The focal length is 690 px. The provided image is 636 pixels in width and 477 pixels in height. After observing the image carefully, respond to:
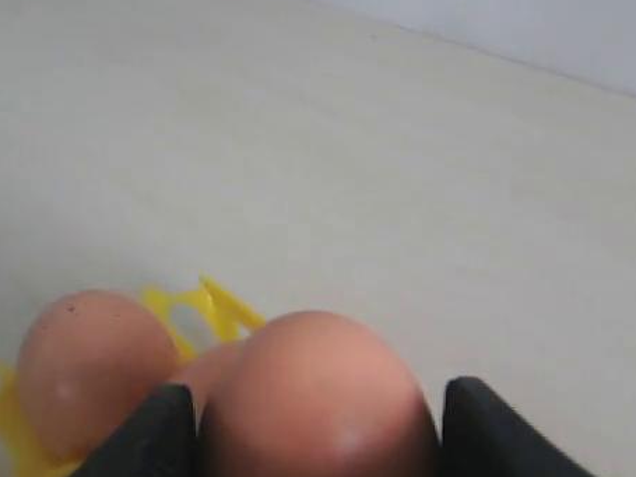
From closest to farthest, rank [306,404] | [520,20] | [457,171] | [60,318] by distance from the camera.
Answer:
1. [306,404]
2. [60,318]
3. [457,171]
4. [520,20]

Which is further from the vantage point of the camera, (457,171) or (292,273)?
(457,171)

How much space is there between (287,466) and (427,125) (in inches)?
11.01

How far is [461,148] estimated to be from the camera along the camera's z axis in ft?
1.110

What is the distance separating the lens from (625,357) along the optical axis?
23.8cm

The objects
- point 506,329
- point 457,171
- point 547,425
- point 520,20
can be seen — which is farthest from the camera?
point 520,20

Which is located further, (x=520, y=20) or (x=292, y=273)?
(x=520, y=20)

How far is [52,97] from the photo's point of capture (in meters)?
0.422

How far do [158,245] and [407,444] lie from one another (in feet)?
0.722

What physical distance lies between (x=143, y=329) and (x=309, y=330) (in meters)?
0.077

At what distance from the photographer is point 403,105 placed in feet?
1.224

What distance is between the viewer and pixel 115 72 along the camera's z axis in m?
0.438

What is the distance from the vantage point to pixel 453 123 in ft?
1.167

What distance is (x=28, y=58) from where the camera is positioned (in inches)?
18.40

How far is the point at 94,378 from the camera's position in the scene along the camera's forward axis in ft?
0.546

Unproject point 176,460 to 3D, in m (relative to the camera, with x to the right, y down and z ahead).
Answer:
(-0.021, 0.033, 0.102)

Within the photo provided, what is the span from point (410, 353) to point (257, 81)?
0.222 meters

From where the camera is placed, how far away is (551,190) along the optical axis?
0.307 m

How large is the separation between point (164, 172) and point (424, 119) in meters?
0.137

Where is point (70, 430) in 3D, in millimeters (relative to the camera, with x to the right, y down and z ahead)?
(-60, 47, 168)

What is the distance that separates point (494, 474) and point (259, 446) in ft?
0.110

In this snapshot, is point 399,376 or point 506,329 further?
point 506,329

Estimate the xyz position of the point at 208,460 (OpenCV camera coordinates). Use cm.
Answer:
(-1.7, 3.5, 10.9)
